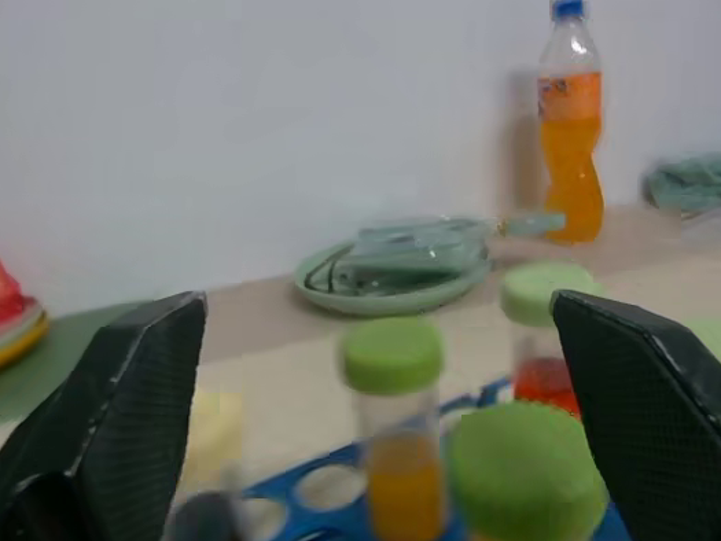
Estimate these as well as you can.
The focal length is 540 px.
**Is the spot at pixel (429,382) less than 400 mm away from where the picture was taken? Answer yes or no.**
Yes.

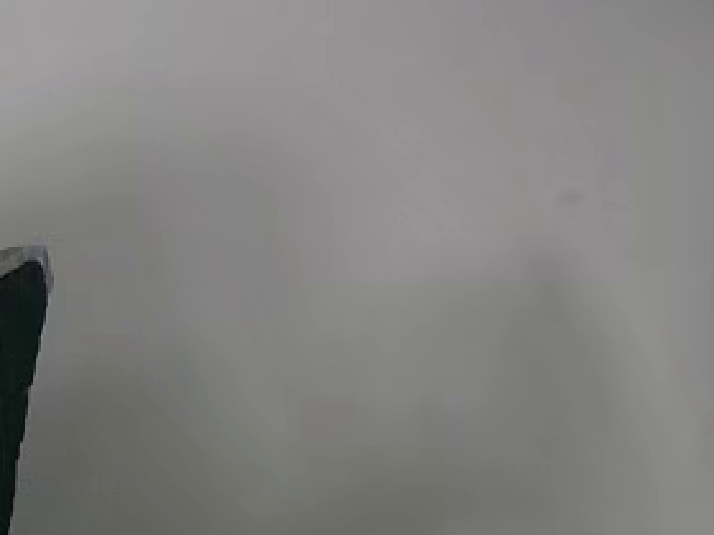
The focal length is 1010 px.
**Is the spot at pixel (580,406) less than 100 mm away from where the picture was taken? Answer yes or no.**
No.

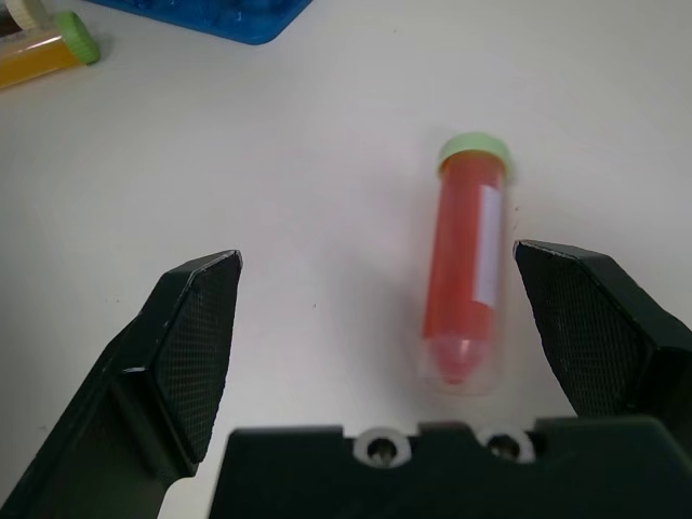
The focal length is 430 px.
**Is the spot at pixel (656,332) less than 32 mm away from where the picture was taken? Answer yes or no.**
No.

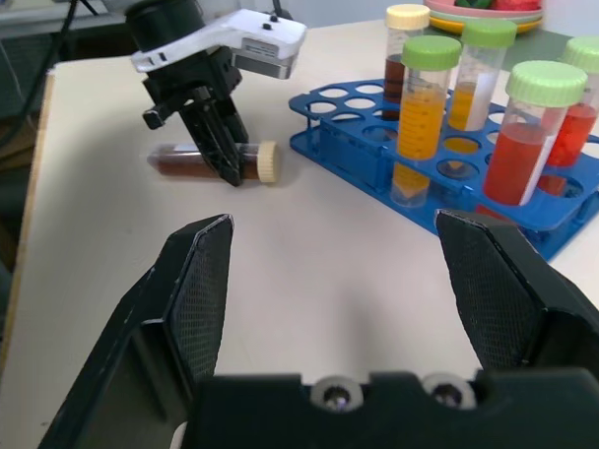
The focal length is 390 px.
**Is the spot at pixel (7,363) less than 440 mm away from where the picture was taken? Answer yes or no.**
Yes.

